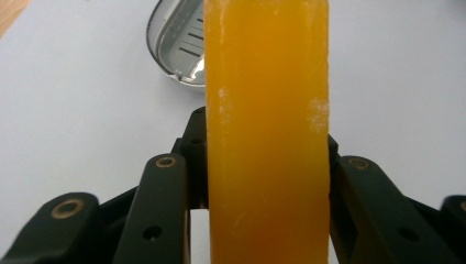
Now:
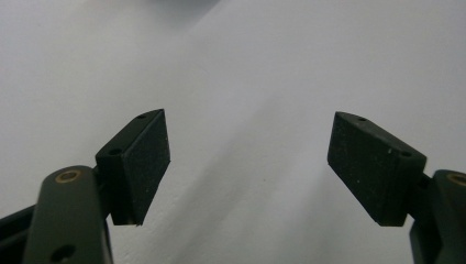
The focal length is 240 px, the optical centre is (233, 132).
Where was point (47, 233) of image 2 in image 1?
on the gripper
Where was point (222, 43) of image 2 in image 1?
hidden
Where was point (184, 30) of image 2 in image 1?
hidden
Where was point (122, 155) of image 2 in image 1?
on the gripper
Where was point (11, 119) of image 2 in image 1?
hidden
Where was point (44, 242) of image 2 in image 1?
on the gripper
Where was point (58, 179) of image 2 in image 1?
on the gripper
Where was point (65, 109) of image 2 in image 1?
hidden
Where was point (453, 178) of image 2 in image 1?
on the gripper
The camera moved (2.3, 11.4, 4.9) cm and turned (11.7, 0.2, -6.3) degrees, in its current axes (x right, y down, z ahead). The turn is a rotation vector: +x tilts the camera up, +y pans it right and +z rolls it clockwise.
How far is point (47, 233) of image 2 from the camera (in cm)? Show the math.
Match in image 1: it moves with the camera, so can't triangulate
Depth by eye ~ 5.2 cm
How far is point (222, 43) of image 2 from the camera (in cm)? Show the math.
Match in image 1: hidden, so can't triangulate
Depth by eye ~ 18.5 cm
